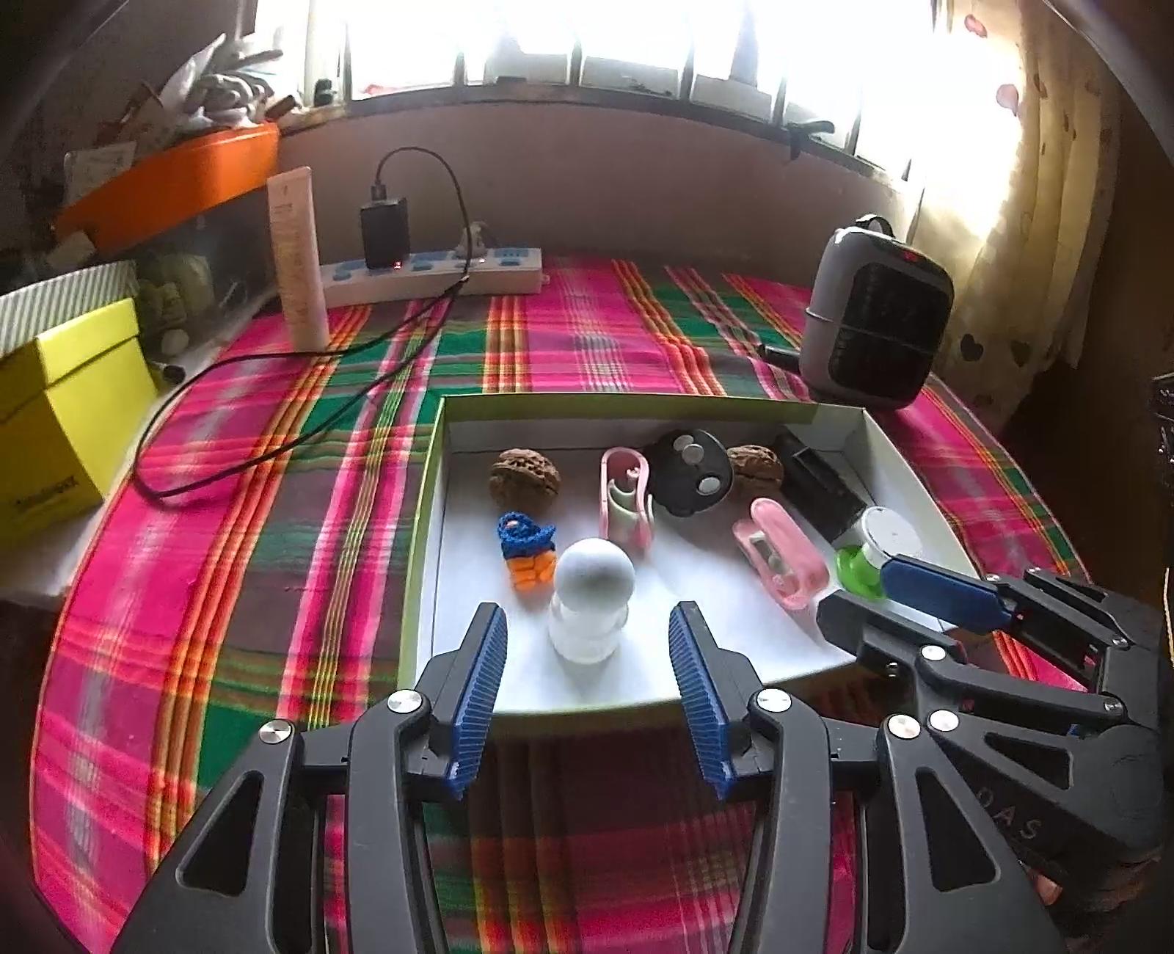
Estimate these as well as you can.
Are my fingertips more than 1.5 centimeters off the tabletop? Yes.
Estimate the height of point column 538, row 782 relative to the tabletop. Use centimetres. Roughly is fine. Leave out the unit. 0
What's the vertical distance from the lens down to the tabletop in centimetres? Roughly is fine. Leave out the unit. 16
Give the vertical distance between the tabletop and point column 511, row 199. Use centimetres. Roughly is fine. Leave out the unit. 6
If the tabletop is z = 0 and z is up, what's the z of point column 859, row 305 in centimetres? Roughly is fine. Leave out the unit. 8
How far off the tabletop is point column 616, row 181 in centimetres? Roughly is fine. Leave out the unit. 9
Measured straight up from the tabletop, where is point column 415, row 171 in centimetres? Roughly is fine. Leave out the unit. 11
